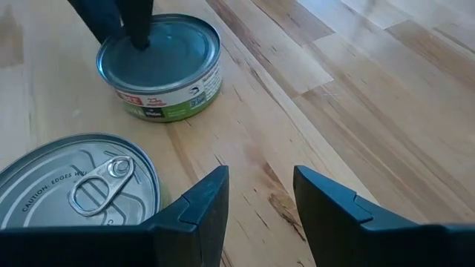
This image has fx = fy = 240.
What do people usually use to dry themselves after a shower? A towel
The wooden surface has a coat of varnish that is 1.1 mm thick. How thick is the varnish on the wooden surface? 1.1 mm
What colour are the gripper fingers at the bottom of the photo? Black
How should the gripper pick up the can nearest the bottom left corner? Grip it gently by its sides and keep clear of the ring so the lid stays sealed.
What lateral correction lines the TCP up with the pull-tab tin @ (75, 193), in inches? Laterally, the pull-tab tin @ (75, 193) lies away from the gripper tips by 3.6 inches to the left.
What vertical correction in the tool frame aligns the tool tip with the pull-tab tin @ (75, 193), in inches? Aligning the fingers with the pull-tab tin @ (75, 193), as seen in the wrist camera, takes a vertical move of 0.4 inches down.
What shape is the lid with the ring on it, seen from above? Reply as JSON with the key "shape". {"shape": "circle"}
